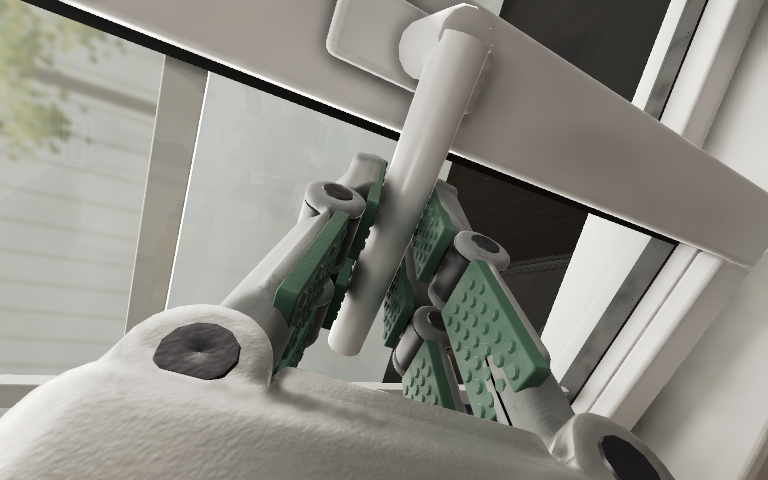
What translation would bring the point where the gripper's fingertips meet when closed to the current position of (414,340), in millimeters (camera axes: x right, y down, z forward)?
(9, 31, -25)

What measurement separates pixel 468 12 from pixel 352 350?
124mm

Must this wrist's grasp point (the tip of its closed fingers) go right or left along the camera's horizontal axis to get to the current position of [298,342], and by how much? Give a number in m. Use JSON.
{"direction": "left", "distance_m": 0.021}

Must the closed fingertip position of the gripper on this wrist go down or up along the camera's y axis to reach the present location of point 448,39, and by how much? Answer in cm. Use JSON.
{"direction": "up", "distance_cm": 6.0}

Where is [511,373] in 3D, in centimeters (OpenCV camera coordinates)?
(2.3, 2.4, 6.0)

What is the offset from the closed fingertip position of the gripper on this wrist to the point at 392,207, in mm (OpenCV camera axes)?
(3, -11, -15)

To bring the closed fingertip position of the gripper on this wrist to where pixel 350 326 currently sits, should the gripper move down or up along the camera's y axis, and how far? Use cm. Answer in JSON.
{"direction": "down", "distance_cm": 3.3}

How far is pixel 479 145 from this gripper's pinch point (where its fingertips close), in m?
0.080

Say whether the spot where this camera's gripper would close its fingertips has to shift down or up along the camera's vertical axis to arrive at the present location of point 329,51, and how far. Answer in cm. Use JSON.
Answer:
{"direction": "up", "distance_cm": 7.2}

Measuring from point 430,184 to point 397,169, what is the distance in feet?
0.040

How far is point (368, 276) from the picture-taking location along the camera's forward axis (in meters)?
0.123

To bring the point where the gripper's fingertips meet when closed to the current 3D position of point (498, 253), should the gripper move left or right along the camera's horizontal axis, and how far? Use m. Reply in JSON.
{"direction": "right", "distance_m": 0.030}

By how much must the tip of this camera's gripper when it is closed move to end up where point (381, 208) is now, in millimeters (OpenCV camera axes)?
(-1, -11, -12)

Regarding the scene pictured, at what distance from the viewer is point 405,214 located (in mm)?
115

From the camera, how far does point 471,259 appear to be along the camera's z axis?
0.285 ft

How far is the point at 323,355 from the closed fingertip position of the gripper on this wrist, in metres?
2.233

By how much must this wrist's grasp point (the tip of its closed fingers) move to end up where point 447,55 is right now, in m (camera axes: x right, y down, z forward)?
(0.019, -0.056, -0.029)

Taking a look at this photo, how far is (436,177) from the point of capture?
0.115 meters

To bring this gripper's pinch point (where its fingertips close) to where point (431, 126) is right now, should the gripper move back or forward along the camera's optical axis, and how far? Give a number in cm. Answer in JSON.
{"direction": "back", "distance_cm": 2.4}
